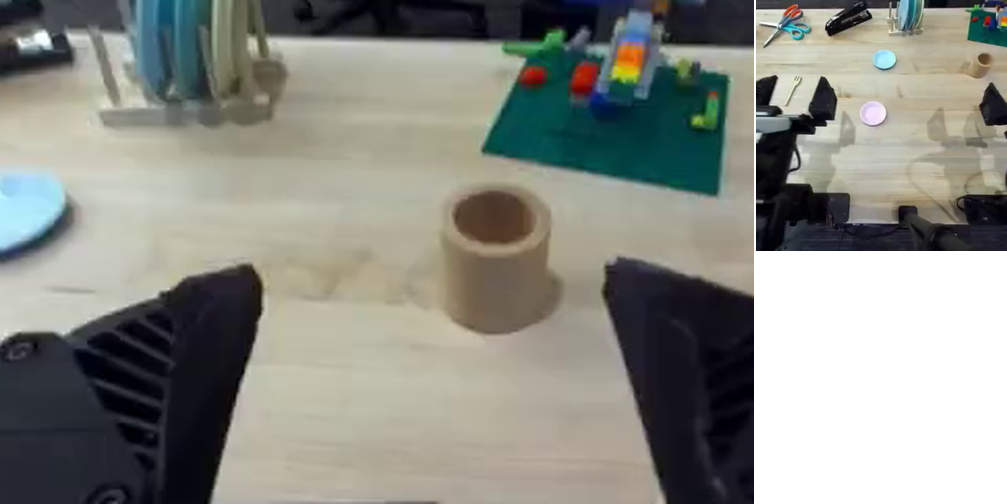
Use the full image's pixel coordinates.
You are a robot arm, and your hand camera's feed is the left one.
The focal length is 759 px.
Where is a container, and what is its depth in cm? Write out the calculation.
Position in the image: (496, 256)
Opposite edges: (500, 185), (500, 332)
Apparent size = 332 − 185 = 147 px
Real size ≈ 7.9 cm
Distance = focal length × real size / apparent size = 759 × 7.9 / 147 = 40.8 cm
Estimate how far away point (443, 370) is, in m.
0.391
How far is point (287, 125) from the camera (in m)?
0.566
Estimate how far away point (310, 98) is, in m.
0.594
